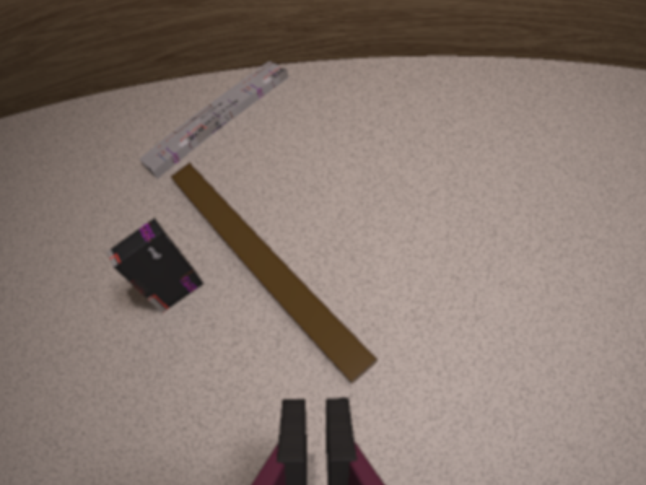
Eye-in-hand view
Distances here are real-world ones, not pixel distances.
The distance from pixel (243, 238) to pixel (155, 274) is 82 mm.
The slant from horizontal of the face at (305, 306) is 0°.
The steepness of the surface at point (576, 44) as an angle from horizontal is 90°.
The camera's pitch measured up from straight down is 32°.
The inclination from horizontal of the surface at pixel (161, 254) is 90°.
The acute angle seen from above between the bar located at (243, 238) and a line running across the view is 50°.
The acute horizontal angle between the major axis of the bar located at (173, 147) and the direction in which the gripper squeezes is 44°.
